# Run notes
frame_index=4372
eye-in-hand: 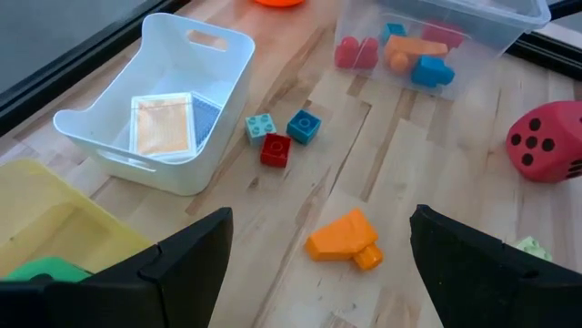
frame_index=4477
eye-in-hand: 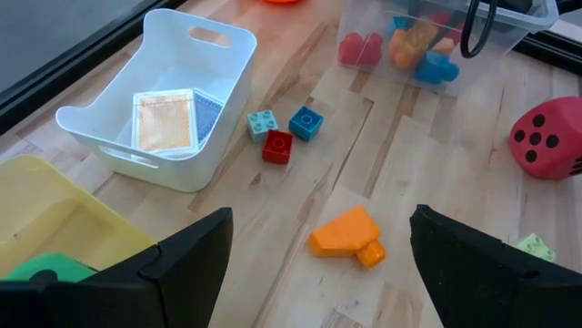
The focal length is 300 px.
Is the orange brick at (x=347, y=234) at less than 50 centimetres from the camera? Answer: Yes.
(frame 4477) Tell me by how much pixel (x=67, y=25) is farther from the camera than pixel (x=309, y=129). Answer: 136.2 centimetres.
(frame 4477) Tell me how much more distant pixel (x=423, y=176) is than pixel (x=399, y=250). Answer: 5.4 centimetres.
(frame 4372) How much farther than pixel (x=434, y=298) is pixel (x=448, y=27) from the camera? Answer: 26.6 centimetres.
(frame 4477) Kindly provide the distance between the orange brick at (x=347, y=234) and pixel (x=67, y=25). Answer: 219.7 centimetres.
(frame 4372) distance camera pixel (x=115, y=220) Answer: 24.8 centimetres.
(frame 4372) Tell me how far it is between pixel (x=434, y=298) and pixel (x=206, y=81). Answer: 39.0 centimetres.
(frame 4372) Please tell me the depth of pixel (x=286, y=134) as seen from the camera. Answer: 38.5 centimetres.
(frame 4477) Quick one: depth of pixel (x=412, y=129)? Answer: 41.3 centimetres.
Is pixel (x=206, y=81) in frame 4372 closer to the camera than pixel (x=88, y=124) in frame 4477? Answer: No.
